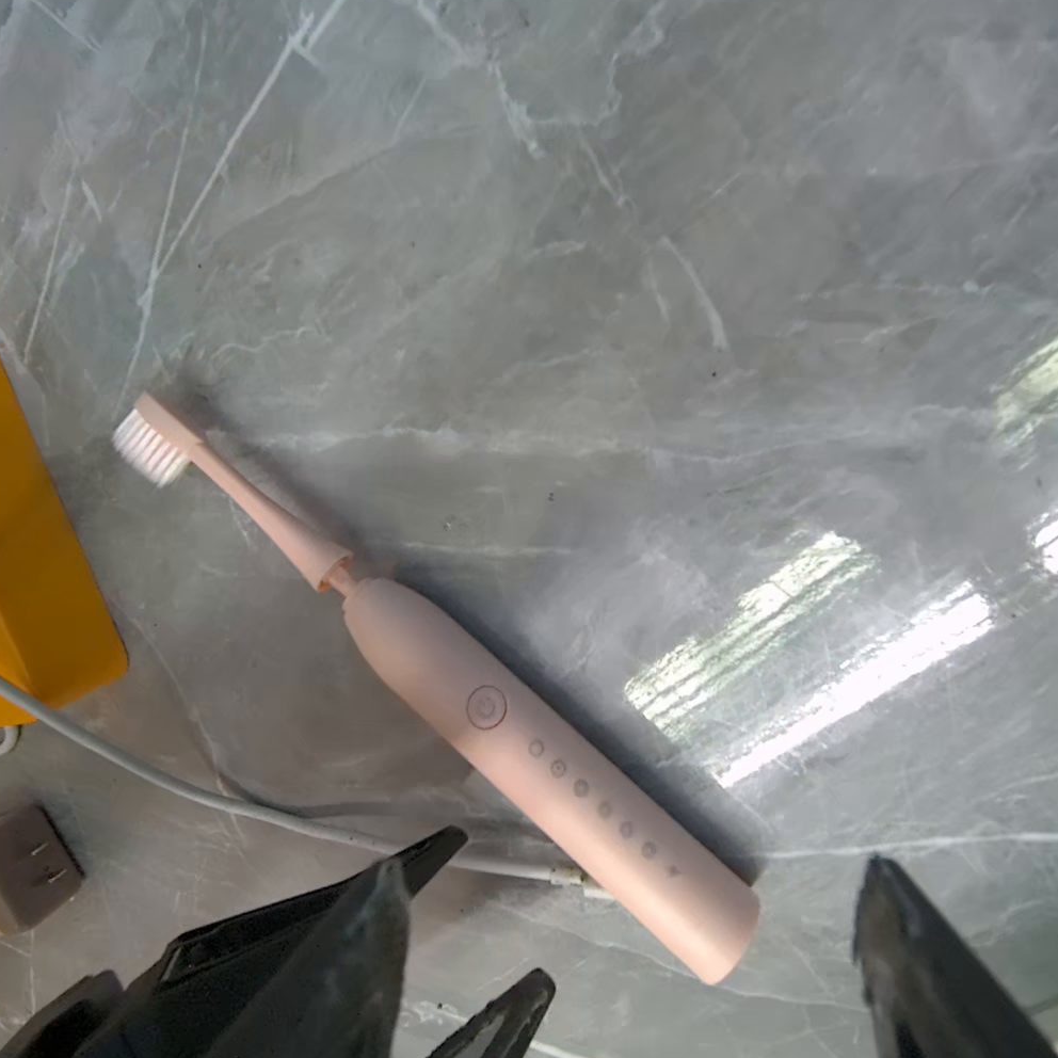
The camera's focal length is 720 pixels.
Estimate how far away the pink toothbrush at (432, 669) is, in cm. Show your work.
Actual size ≈ 21.8 cm
Edges: (137, 402), (744, 950)
Size in the image = √((744 - 137)² + (950 - 402)²) = 818 px
Depth = focal length · actual size / size in the image = 720 · 21.8 / 818 = 19.2 cm
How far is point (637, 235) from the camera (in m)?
0.165
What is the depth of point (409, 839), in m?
0.244
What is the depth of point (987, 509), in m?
0.157
